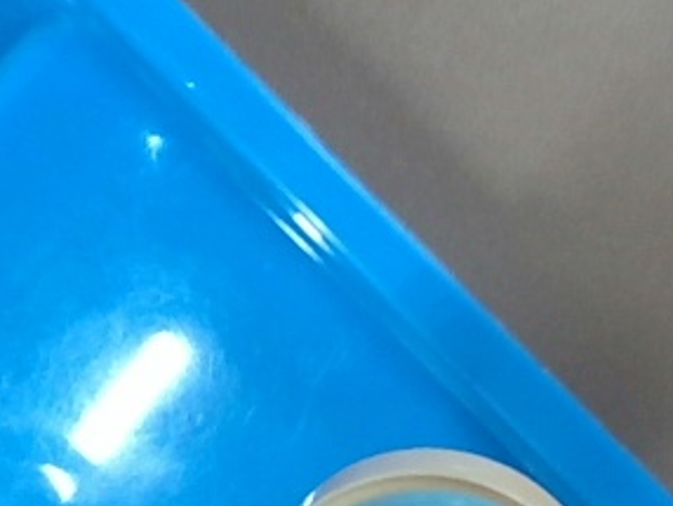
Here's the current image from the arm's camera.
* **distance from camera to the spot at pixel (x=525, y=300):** 224 mm
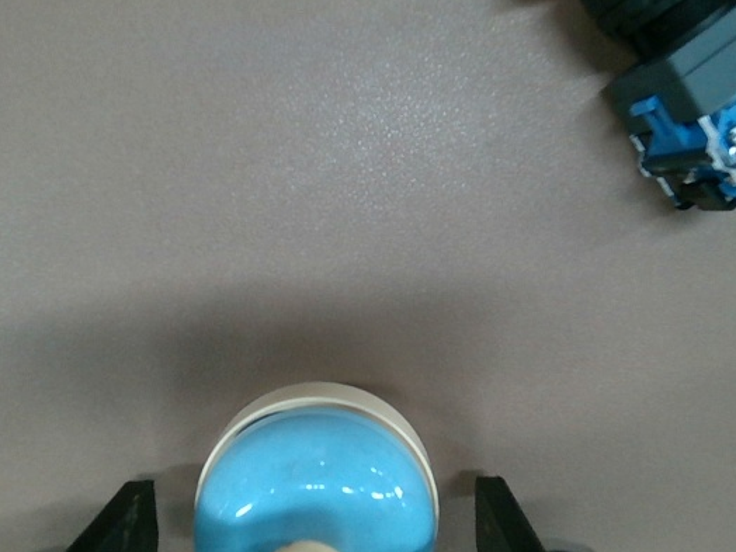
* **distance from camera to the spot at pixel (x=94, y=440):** 145 mm
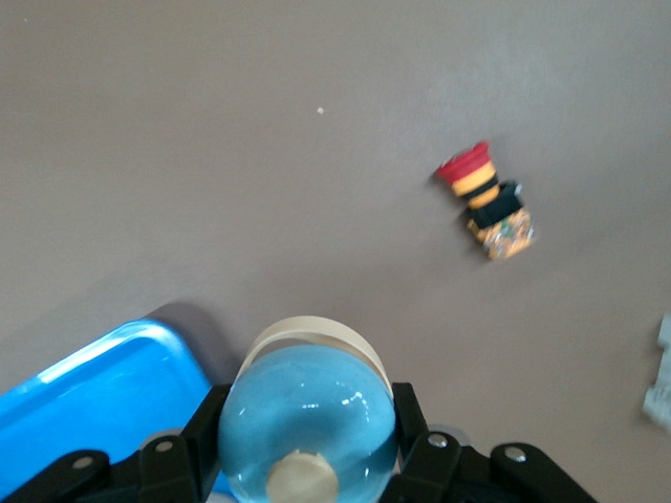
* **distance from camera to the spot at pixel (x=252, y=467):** 115 mm
